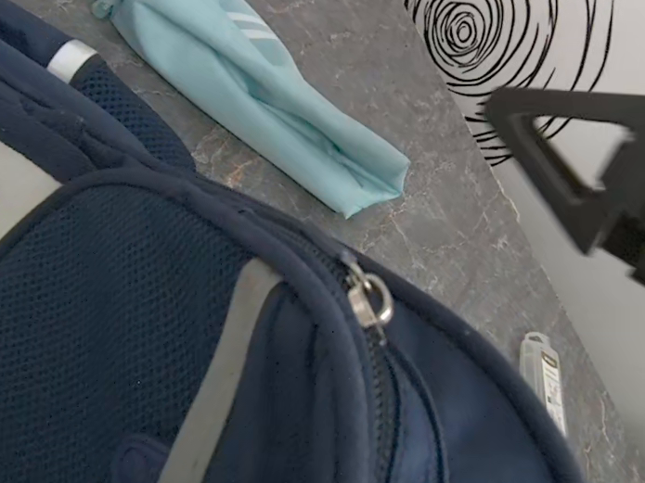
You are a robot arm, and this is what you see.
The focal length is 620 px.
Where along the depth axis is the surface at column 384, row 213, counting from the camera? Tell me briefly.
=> Looks like 20.2 in.
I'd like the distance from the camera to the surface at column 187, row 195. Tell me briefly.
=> 6.4 in, roughly.
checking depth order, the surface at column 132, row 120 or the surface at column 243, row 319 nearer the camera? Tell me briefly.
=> Looks like the surface at column 243, row 319.
